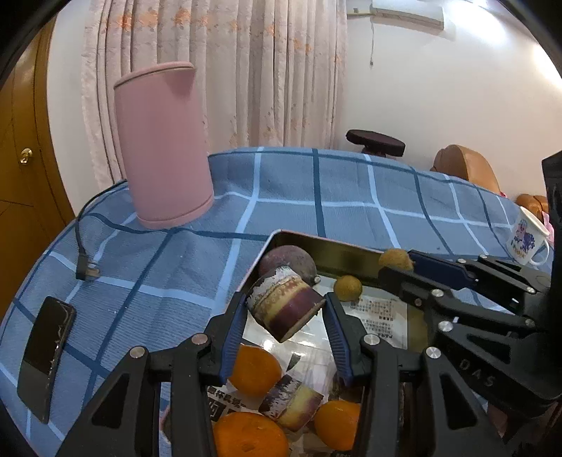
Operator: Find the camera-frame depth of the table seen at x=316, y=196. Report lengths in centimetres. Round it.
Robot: About 35 centimetres.
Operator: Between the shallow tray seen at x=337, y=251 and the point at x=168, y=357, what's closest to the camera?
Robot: The point at x=168, y=357.
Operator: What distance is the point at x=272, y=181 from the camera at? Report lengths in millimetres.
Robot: About 362 millimetres.
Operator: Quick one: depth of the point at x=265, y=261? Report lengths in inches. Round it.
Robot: About 7 inches.
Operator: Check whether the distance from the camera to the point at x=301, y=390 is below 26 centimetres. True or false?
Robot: True.
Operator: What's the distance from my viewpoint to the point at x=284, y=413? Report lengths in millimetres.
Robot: About 97 millimetres.
